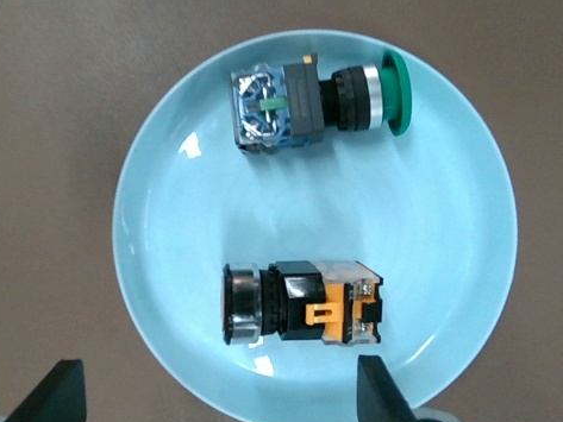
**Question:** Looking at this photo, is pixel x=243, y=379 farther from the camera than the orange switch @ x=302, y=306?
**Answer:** Yes

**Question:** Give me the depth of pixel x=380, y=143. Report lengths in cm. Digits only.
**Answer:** 22.7

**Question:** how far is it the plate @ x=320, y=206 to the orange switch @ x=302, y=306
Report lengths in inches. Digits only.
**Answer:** 2.2

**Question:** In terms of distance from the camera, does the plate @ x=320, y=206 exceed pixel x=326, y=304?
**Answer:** Yes

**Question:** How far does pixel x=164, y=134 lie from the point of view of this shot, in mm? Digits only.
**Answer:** 216

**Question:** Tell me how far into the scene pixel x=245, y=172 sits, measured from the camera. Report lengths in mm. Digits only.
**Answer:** 225

